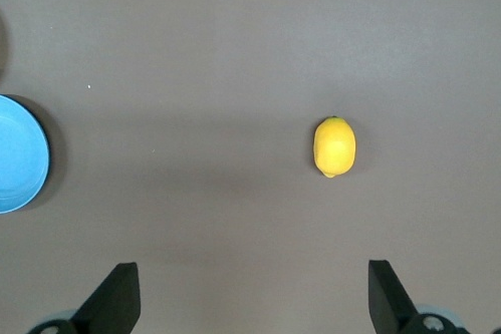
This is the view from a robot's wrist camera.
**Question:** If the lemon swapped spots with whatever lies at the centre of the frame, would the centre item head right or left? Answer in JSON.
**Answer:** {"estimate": "right"}

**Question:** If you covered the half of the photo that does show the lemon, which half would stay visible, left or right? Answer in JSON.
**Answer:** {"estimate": "left"}

